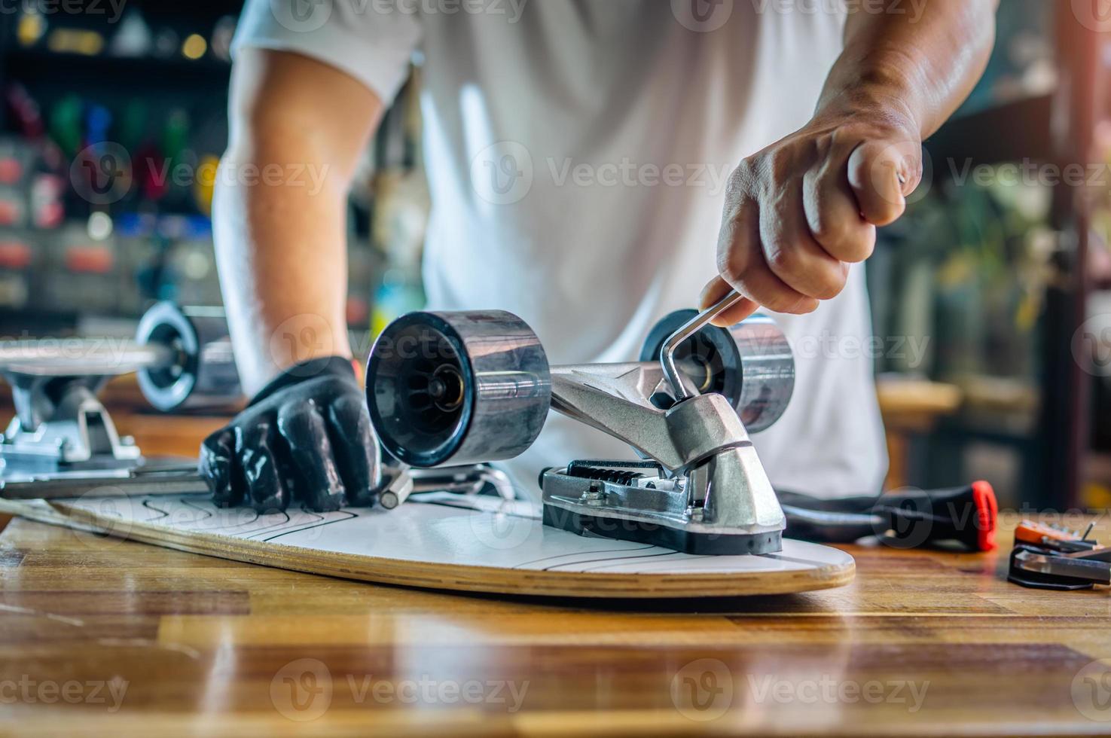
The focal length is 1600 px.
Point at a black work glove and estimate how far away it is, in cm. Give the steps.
Position in the image: (298, 443)
Opposite edges: (209, 483), (367, 413)
Apparent span = sqrt((367 - 209)^2 + (483 - 413)^2) = 173 px
Actual span: about 8.9 cm
Depth = focal length * actual span / apparent span = 1600 * 8.9 / 173 = 82.3 cm
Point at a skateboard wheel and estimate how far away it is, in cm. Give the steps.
Position in the image: (458, 388)
Opposite edges: (367, 394), (549, 379)
Apparent span = sqrt((549 - 367)^2 + (394 - 379)^2) = 183 px
Actual span: about 8.2 cm
Depth = focal length * actual span / apparent span = 1600 * 8.2 / 183 = 71.7 cm
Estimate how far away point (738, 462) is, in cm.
71.9
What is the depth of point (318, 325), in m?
0.976
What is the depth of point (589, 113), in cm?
108.2
